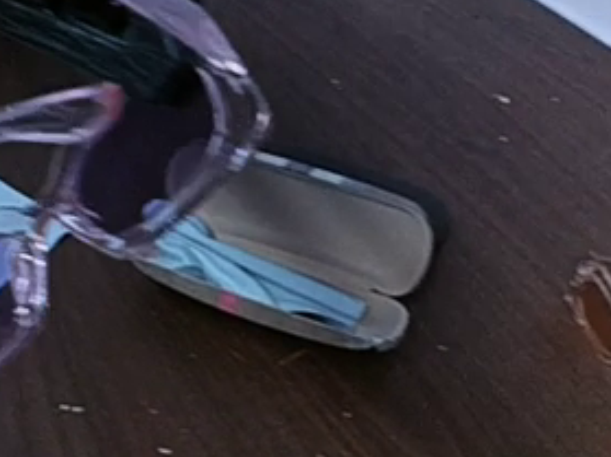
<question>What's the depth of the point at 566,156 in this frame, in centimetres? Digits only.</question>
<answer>55.0</answer>
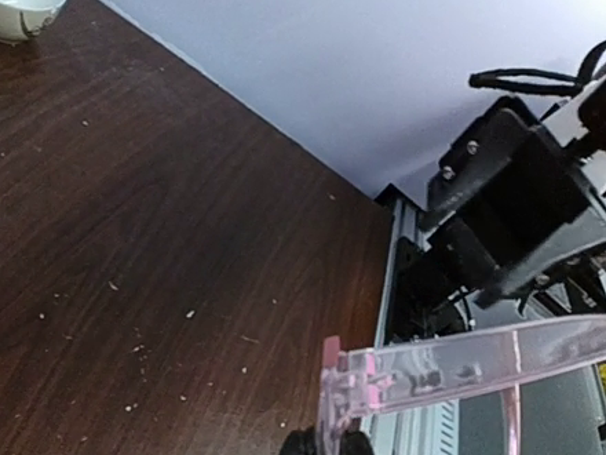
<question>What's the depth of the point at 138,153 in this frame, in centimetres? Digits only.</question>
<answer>46.4</answer>
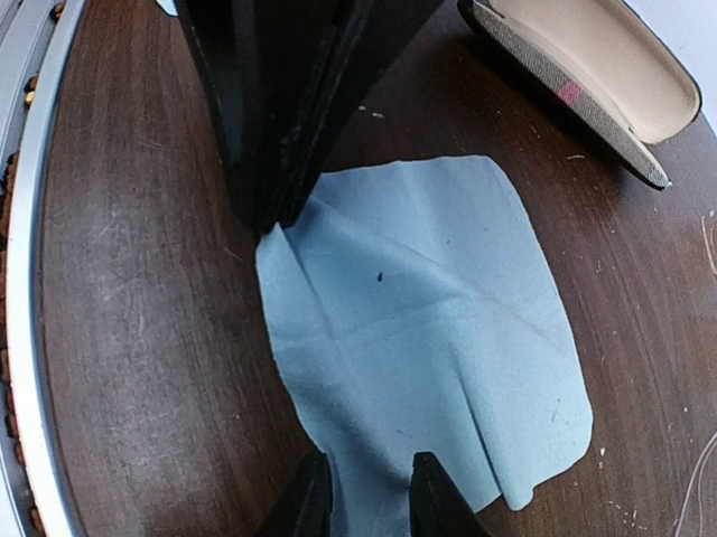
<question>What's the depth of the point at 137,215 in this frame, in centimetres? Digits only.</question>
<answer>10.1</answer>
